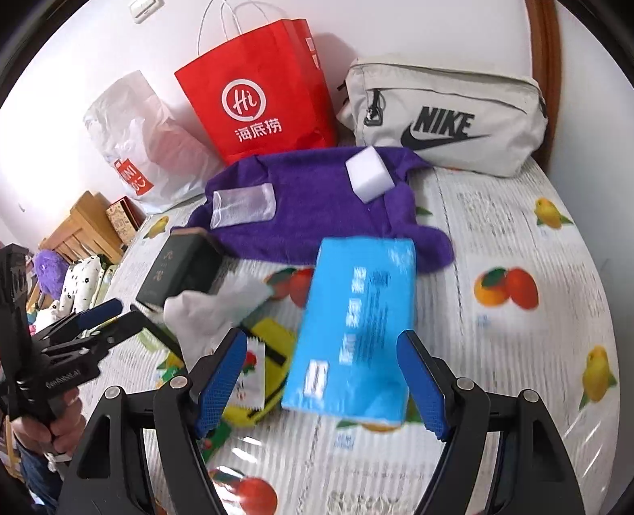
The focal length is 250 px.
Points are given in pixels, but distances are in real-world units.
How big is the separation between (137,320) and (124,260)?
1.390ft

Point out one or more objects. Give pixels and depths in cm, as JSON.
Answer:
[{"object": "blue pack", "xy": [357, 329], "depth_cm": 17.2}]

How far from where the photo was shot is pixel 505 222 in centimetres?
25.4

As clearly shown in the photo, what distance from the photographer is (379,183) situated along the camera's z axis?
303 millimetres

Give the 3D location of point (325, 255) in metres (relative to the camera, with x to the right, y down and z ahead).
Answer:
(0.008, -0.002, 0.226)

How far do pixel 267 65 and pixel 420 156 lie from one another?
10.99 inches

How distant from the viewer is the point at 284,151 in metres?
0.425

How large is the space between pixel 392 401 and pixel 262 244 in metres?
0.225

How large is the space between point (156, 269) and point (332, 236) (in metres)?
0.238

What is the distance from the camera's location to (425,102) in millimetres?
287

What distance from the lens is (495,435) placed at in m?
0.128

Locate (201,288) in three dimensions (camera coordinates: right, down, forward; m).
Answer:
(-0.153, 0.040, 0.302)

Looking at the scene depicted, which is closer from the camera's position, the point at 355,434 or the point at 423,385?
the point at 423,385

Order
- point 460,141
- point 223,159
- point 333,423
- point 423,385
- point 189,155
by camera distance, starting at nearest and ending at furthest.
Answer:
point 423,385, point 333,423, point 460,141, point 189,155, point 223,159

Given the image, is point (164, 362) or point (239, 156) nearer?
point (164, 362)

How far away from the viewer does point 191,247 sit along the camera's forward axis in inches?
11.44

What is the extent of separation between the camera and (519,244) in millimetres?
230

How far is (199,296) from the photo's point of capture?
0.791 ft
